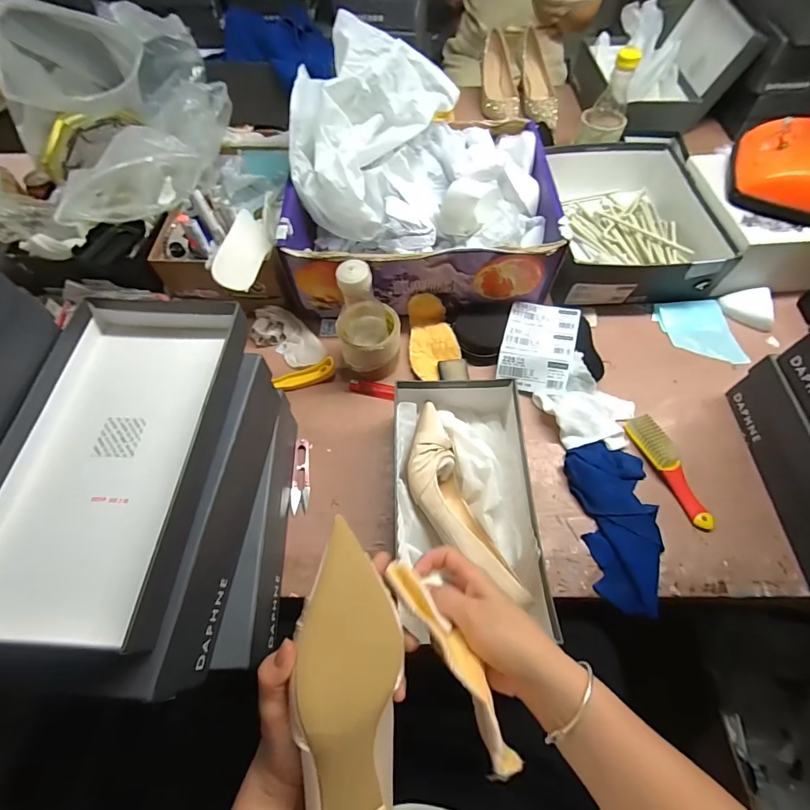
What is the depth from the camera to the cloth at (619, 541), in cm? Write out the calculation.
Opposite edges: (598, 441), (643, 616)
Actual size across the line of sight ~ 22.2 cm
Size in the image = sqrt((643 - 598)**2 + (616 - 441)**2) = 181 px
Focal length ~ 410 px
Depth = focal length * actual size / size in the image = 410 * 22.2 / 181 = 50.3 cm
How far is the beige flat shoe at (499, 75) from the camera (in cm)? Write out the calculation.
Opposite edges: (493, 29), (503, 121)
Actual size across the line of sight ~ 21.4 cm
Size in the image = sqrt((503 - 493)**2 + (121 - 29)**2) = 93 px
Depth = focal length * actual size / size in the image = 410 * 21.4 / 93 = 94.3 cm
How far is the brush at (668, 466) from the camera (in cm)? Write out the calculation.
Opposite edges: (632, 417), (714, 529)
Actual size across the line of sight ~ 18.1 cm
Size in the image = sqrt((714 - 632)**2 + (529 - 417)**2) = 139 px
Depth = focal length * actual size / size in the image = 410 * 18.1 / 139 = 53.4 cm
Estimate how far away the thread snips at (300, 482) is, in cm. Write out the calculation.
Opposite edges: (304, 439), (295, 515)
Actual size across the line of sight ~ 10.5 cm
Size in the image = sqrt((304 - 295)**2 + (515 - 439)**2) = 77 px
Depth = focal length * actual size / size in the image = 410 * 10.5 / 77 = 55.9 cm
